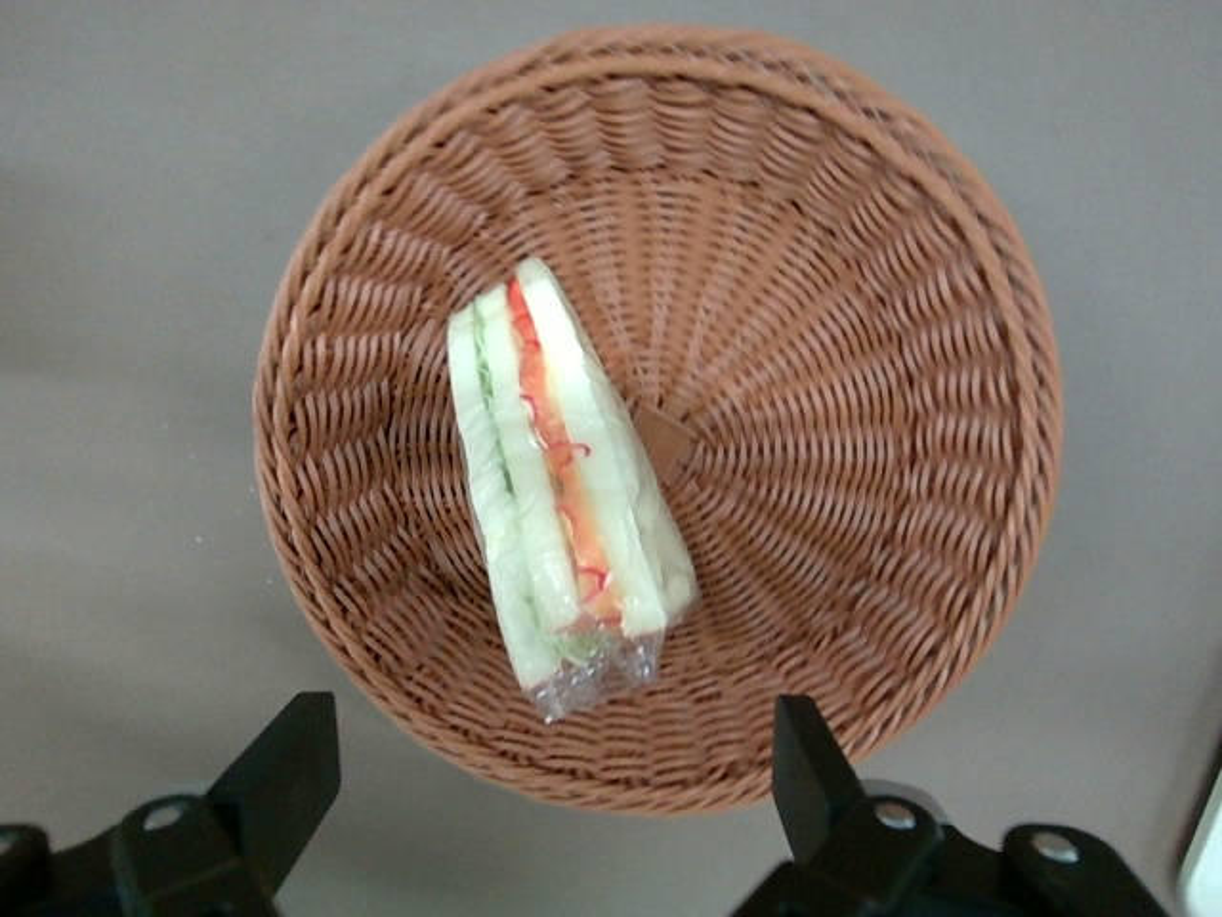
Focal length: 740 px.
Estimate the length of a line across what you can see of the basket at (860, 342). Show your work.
Actual size ≈ 29.0 cm
Opposite edges: (281, 565), (1034, 272)
Apparent size = √((1034 - 281)² + (565 - 272)²) = 808 px
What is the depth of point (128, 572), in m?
0.341
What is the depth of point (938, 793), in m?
0.363
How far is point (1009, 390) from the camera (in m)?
0.263
